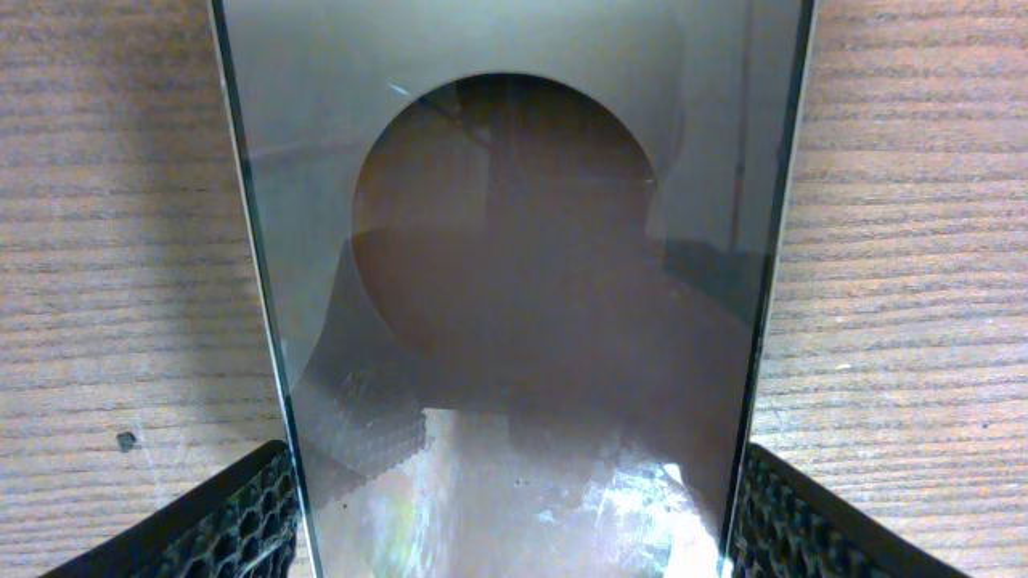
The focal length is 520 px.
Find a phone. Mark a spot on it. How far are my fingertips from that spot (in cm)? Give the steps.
Where the fingertips would meet: at (513, 474), depth ≈ 9.5 cm
Phone: at (516, 158), depth ≈ 8.0 cm
Forward = object depth - fingertip depth = 8.0 - 9.5 = -1.5 cm
Right of the fingertips ≈ 0.1 cm
Down from the fingertips ≈ -5.4 cm
Distance = √(forward² + right² + down²) = √((-1.5)² + 0.1² + (-5.4)²) = 5.6 cm
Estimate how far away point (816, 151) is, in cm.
8.8
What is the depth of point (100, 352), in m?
0.092
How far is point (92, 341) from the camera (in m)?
0.091
